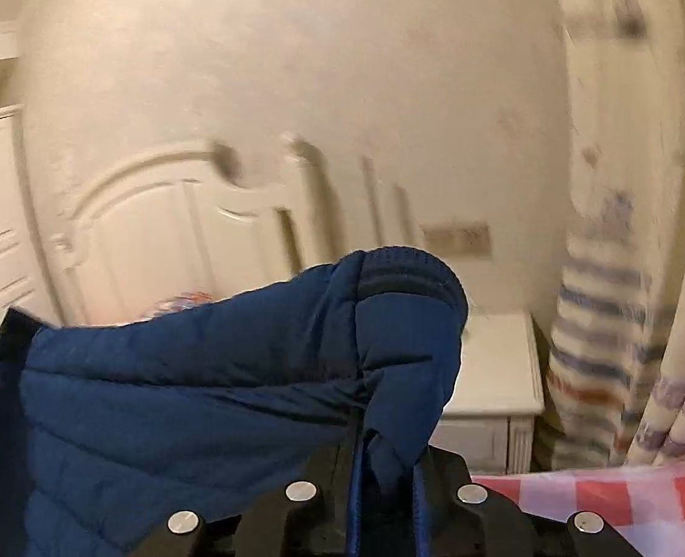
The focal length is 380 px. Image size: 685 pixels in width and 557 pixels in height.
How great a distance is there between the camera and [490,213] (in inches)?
35.84

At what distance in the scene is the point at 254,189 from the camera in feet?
3.556

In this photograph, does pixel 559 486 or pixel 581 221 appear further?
pixel 581 221

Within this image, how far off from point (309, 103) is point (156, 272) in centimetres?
87.7

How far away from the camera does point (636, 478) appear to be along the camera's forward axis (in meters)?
0.240

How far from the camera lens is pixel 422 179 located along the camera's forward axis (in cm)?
94.9

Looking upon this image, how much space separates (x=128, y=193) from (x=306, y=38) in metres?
0.879

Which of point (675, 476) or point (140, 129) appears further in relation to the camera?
point (140, 129)

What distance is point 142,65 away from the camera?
1142mm

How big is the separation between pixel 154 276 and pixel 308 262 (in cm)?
72.5

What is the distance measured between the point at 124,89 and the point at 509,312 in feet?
5.304

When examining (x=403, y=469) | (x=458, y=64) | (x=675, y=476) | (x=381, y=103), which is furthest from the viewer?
(x=381, y=103)

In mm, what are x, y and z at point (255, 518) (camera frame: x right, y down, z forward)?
(-18, 45, 61)

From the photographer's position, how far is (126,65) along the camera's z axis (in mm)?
1169

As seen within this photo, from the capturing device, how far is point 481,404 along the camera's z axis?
63.4 cm

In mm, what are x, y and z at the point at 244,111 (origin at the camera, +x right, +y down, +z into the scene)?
(-310, -521, 1066)

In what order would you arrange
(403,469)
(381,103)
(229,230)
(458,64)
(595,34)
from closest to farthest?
(403,469) < (595,34) < (458,64) < (381,103) < (229,230)

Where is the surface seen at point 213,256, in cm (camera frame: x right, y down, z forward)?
(-44.0, -8.4, 123.7)

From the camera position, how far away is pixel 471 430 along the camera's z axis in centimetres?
63.0

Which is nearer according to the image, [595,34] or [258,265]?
[595,34]

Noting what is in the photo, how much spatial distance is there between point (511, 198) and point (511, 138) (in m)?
0.157

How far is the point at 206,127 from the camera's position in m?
1.131

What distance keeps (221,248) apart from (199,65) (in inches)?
25.22
